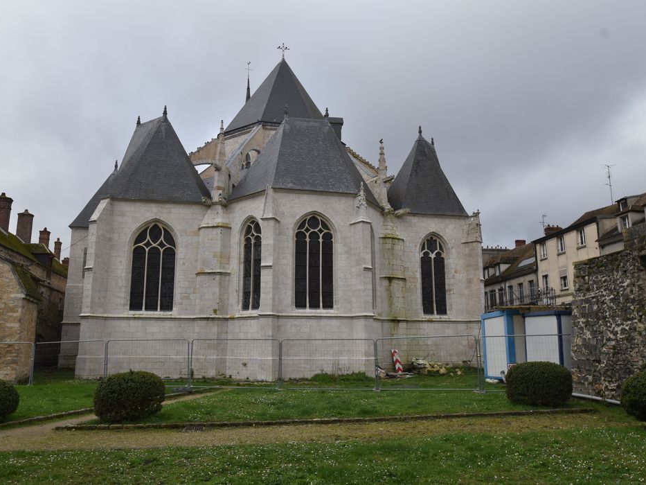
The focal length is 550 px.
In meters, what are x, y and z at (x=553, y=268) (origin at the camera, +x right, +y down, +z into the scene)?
(14.97, 1.68, 36.00)

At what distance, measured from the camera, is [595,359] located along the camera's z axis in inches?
495

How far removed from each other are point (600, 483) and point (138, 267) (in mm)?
19932

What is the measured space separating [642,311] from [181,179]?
18.6 m

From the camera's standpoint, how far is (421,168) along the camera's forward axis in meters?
27.3

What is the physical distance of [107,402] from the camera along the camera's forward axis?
1046 cm

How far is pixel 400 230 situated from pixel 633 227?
13.6 m

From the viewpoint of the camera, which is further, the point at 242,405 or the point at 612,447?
the point at 242,405

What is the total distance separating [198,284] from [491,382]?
464 inches

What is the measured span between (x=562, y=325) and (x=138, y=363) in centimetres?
1540

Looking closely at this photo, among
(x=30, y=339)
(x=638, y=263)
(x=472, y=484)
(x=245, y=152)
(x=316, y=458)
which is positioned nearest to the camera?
(x=472, y=484)

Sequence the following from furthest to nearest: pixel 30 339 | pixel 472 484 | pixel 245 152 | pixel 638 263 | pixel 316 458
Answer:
1. pixel 245 152
2. pixel 30 339
3. pixel 638 263
4. pixel 316 458
5. pixel 472 484

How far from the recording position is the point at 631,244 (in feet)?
38.5

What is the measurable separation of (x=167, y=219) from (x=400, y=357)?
11474mm

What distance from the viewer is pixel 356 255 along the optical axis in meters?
22.0

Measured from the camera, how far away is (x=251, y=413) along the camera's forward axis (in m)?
11.6

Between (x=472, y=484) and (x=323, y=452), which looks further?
(x=323, y=452)

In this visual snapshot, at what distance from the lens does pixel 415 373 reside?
22.6 meters

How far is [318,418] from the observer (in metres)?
11.0

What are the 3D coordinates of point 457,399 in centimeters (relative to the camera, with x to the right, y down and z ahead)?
(319, 372, 1313)

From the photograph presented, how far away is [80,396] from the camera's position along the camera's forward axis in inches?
602

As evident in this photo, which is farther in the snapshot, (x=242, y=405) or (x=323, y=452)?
(x=242, y=405)

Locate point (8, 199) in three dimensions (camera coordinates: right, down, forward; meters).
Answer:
(-20.40, -2.77, 35.46)
